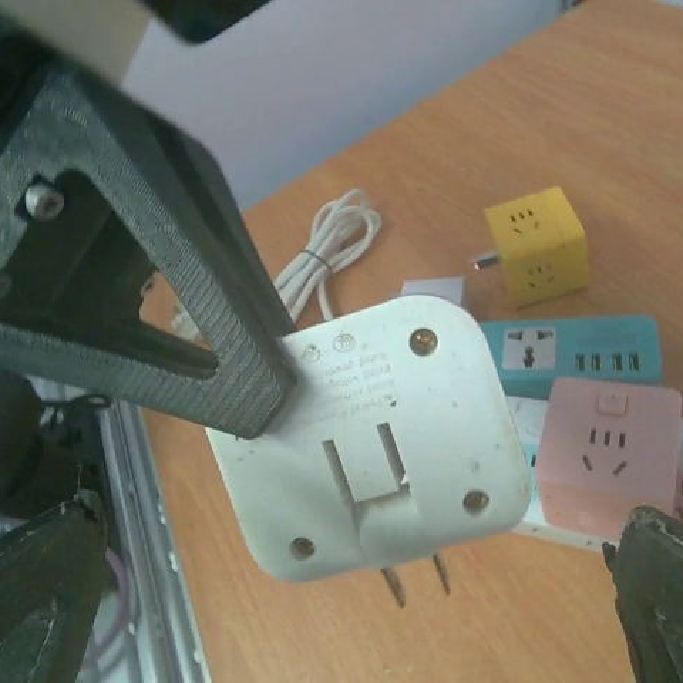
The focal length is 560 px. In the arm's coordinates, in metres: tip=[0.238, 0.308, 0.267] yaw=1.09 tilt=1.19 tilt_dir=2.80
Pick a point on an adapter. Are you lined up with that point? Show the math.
Adapter: pixel (382, 434)
Spot straight below the gripper: below the image
Error right in the image ~ 0.001 m
Error up in the image ~ 0.026 m
Image right, in the arm's axes = (cos(yaw), sin(yaw)) = (cos(1.09), sin(1.09)) = (0.462, 0.887)
Image up, in the arm's axes = (-sin(yaw), cos(yaw)) = (-0.887, 0.462)
Move = error right * image right + error up * image up = 0.001 * (0.462, 0.887) + 0.026 * (-0.887, 0.462) = (-0.023, 0.013) m
Target = tip + move = (0.238, 0.308) + (-0.023, 0.013) = (0.215, 0.321) m
Distance to move = sqrt((-0.023)**2 + 0.013**2) = 0.026 m
Lined up (within 0.02 m)? 0.026 >= 0.02, so no
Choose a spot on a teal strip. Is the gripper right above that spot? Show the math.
Teal strip: pixel (574, 349)
Spot straight below the gripper: below the image
Error right in the image ~ 0.073 m
Error up in the image ~ 0.196 m
Image right, in the arm's axes = (cos(yaw), sin(yaw)) = (cos(1.09), sin(1.09)) = (0.462, 0.887)
Image up, in the arm's axes = (-sin(yaw), cos(yaw)) = (-0.887, 0.462)
Move = error right * image right + error up * image up = 0.073 * (0.462, 0.887) + 0.196 * (-0.887, 0.462) = (-0.140, 0.155) m
Target = tip + move = (0.238, 0.308) + (-0.140, 0.155) = (0.098, 0.463) m
Distance to move = sqrt((-0.140)**2 + 0.155**2) = 0.209 m
Lined up (within 0.02 m)? 0.209 >= 0.02, so no
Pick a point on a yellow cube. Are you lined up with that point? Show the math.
Yellow cube: pixel (534, 246)
Spot straight below the gripper: below the image
Error right in the image ~ 0.063 m
Error up in the image ~ 0.265 m
Image right, in the arm's axes = (cos(yaw), sin(yaw)) = (cos(1.09), sin(1.09)) = (0.462, 0.887)
Image up, in the arm's axes = (-sin(yaw), cos(yaw)) = (-0.887, 0.462)
Move = error right * image right + error up * image up = 0.063 * (0.462, 0.887) + 0.265 * (-0.887, 0.462) = (-0.206, 0.178) m
Target = tip + move = (0.238, 0.308) + (-0.206, 0.178) = (0.032, 0.486) m
Distance to move = sqrt((-0.206)**2 + 0.178**2) = 0.272 m
Lined up (within 0.02 m)? 0.272 >= 0.02, so no
